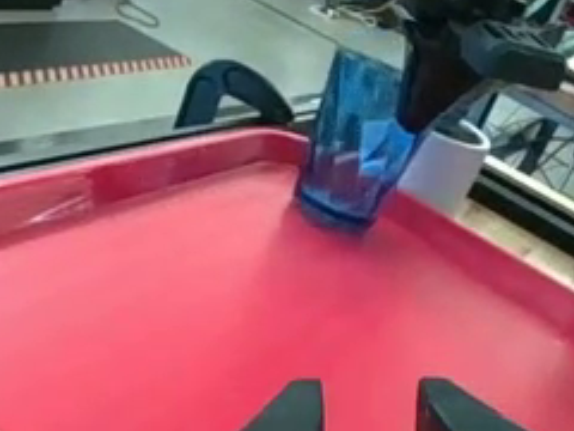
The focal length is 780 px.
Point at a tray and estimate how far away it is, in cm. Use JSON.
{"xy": [106, 295], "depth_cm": 40.6}
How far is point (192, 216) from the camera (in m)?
0.516
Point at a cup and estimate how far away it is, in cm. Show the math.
Pixel: (362, 144)
Edge pixels: (339, 227), (385, 66)
Size in pixels = √((385 − 339)² + (227 − 66)²) = 167 px
True size ≈ 12.1 cm
Distance = focal length × true size / size in pixels = 780 × 12.1 / 167 = 56.5 cm
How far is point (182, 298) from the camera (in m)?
0.430
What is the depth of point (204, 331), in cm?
41.2
